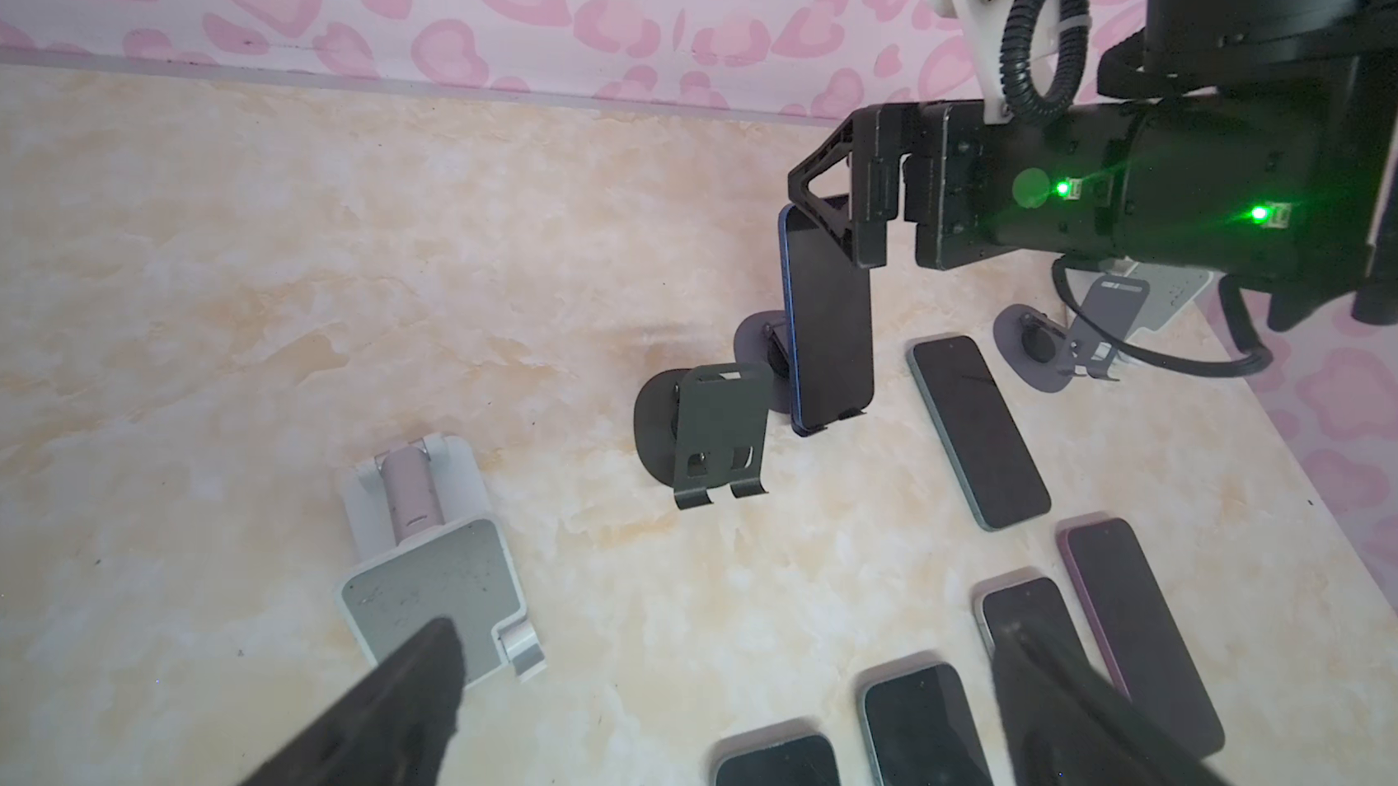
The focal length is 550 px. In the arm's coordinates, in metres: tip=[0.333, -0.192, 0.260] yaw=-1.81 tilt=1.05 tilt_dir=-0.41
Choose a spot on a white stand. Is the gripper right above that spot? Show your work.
White stand: pixel (433, 570)
Going straight down, the gripper lands at: (589, 695)
Gap right in the picture ≈ -0.078 m
Gap up in the picture ≈ 0.042 m
Picture right, in the arm's axes = (cos(yaw), sin(yaw)) = (cos(-1.81), sin(-1.81)) = (-0.237, -0.972)
Picture up, in the arm's axes = (-sin(yaw), cos(yaw)) = (0.972, -0.237)
Move = gap right × picture right + gap up × picture up = -0.078 × (-0.237, -0.972) + 0.042 × (0.972, -0.237) = (0.059, 0.066) m
New position = tip + move = (0.333, -0.192) + (0.059, 0.066) = (0.392, -0.126) m
Distance to move = √(0.059² + 0.066²) = 0.089 m
Lined up (within 0.02 m)? 0.089 ≥ 0.02, so no
